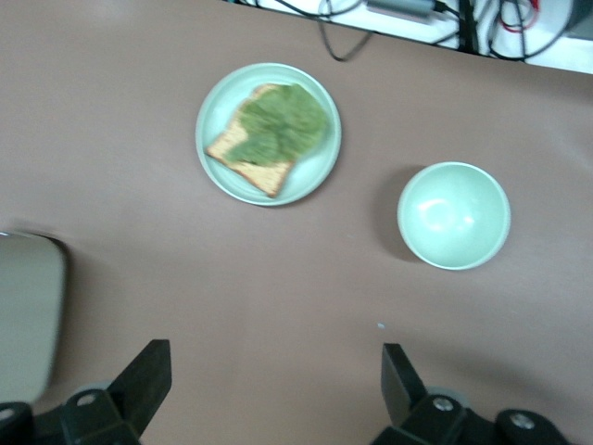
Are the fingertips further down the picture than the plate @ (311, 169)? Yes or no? Yes.
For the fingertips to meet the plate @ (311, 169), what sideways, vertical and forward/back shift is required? 2.7 centimeters right, 11.3 centimeters up, 35.9 centimeters forward.
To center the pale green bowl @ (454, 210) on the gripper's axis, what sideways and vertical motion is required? 22.4 centimeters right, 5.5 centimeters up.
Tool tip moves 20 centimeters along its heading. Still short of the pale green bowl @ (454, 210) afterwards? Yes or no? Yes.
